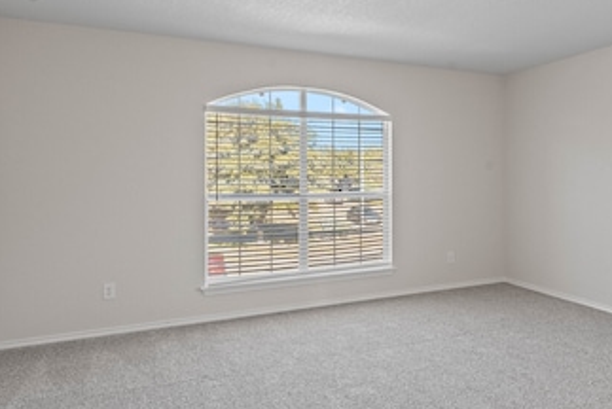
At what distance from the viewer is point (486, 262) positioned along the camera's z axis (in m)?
5.81

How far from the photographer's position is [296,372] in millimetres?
3541

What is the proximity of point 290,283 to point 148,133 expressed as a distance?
1.76 meters

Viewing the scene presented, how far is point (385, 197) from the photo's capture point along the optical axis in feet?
17.9

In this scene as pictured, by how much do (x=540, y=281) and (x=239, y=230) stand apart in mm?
3039

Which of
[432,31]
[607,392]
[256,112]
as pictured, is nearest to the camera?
[607,392]

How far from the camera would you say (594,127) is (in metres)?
4.53

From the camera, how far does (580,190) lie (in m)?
4.72

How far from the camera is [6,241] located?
4354 mm

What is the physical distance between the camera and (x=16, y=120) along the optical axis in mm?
4325

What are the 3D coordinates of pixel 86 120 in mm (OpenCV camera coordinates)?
(-1593, -645, 4467)

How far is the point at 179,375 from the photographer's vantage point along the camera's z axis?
11.8 ft

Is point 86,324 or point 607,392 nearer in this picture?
point 607,392

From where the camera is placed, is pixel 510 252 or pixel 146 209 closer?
pixel 146 209

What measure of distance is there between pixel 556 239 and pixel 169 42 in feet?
12.9

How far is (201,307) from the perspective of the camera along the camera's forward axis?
15.9 feet

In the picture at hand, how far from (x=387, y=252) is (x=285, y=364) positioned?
6.96 ft

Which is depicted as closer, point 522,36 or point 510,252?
point 522,36

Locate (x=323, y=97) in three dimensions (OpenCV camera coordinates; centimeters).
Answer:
(19, -102, 516)

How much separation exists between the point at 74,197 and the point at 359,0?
2.58 m

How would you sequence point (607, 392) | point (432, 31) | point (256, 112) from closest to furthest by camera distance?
1. point (607, 392)
2. point (432, 31)
3. point (256, 112)

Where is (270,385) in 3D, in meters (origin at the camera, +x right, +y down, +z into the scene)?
(-0.18, 1.06, 3.36)

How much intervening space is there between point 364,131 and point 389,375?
2.67 metres
